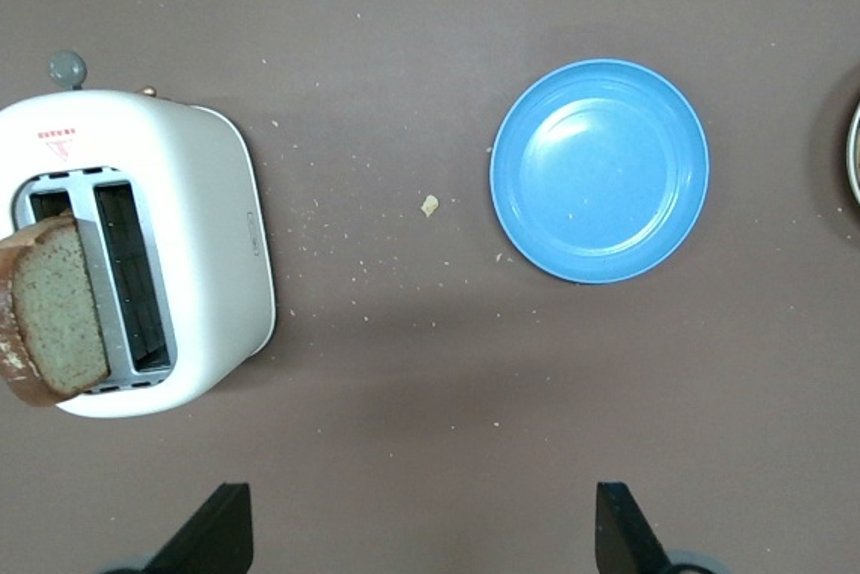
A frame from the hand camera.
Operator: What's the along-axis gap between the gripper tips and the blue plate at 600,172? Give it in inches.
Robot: About 15.2 in
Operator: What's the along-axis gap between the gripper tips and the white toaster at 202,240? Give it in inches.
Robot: About 9.6 in
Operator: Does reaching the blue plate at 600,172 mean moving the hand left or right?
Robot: Right
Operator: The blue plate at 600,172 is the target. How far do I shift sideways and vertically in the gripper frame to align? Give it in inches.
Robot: Right 5.3 in / up 4.8 in
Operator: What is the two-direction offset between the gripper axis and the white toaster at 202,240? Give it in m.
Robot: Left 0.171 m / up 0.065 m
